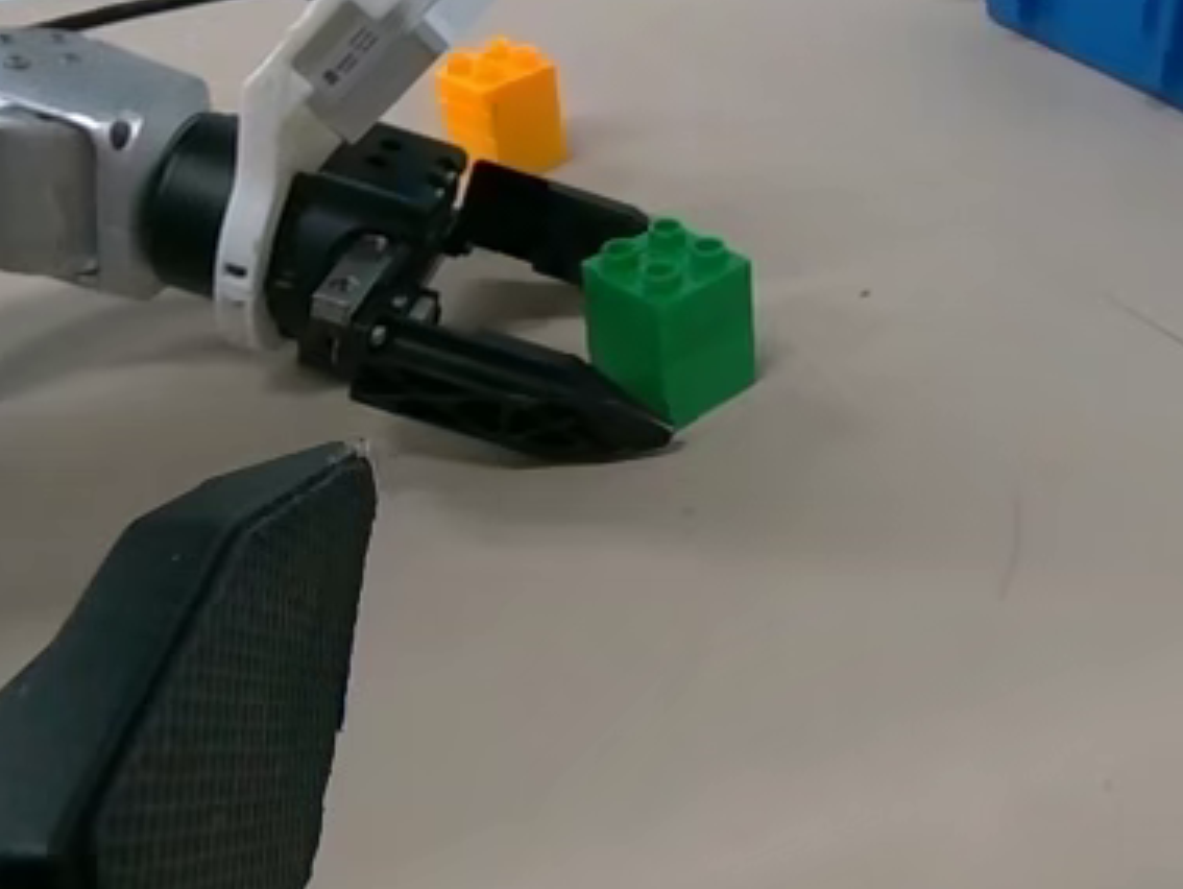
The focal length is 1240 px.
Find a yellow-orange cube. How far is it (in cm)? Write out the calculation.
Position in the image: (499, 89)
Endpoints: (445, 116), (560, 101)
Size in the image = √((560 - 445)² + (116 - 101)²) = 116 px
Real size ≈ 4.0 cm
Depth = focal length × real size / size in the image = 1240 × 4.0 / 116 = 42.8 cm
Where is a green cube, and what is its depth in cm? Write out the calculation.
Position in the image: (668, 292)
Endpoints: (664, 220), (677, 423)
Size in the image = √((677 - 664)² + (423 - 220)²) = 203 px
Real size ≈ 5.0 cm
Depth = focal length × real size / size in the image = 1240 × 5.0 / 203 = 30.5 cm
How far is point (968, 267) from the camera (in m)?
0.36
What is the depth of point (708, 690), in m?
0.23
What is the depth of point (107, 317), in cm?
36.6
